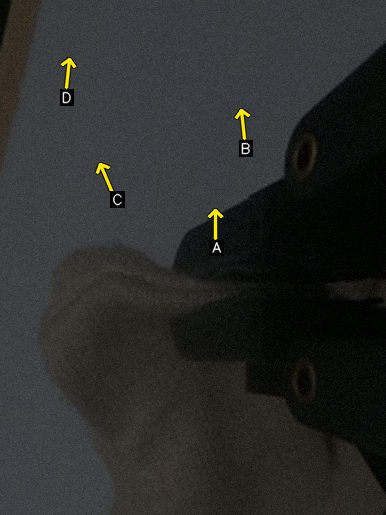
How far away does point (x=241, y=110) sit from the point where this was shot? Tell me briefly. Depth: 23.8 centimetres.
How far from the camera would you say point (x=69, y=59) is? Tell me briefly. 34.8 centimetres.
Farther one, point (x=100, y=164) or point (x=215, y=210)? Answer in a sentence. I'd go with point (x=100, y=164).
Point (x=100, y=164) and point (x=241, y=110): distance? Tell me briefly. Estimated: 10.3 centimetres.
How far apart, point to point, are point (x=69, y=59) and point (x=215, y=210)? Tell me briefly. Just about 16.8 centimetres.
